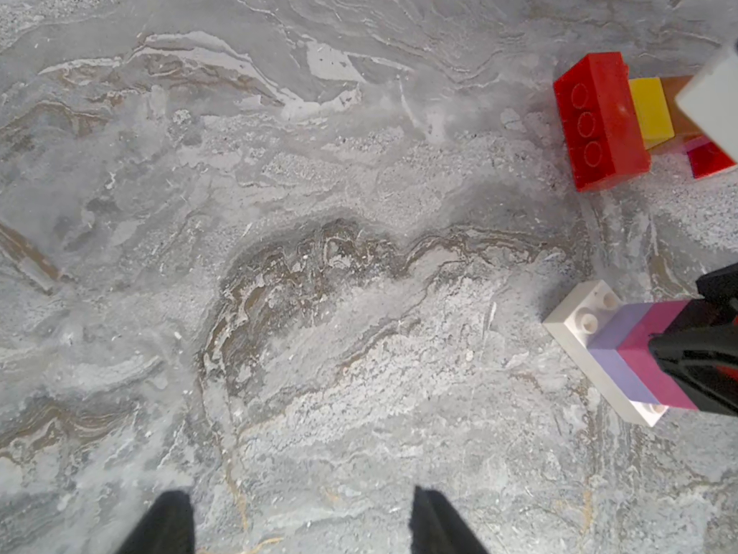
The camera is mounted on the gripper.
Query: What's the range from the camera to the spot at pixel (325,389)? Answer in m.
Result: about 0.244 meters
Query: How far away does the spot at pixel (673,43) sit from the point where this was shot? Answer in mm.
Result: about 322 millimeters
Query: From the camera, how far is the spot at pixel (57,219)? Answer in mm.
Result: about 220 millimeters
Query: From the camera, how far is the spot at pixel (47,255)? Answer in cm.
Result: about 21.7 centimeters
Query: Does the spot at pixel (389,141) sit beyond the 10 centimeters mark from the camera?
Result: yes
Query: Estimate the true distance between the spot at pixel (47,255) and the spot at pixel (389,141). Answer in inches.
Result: about 7.3 inches
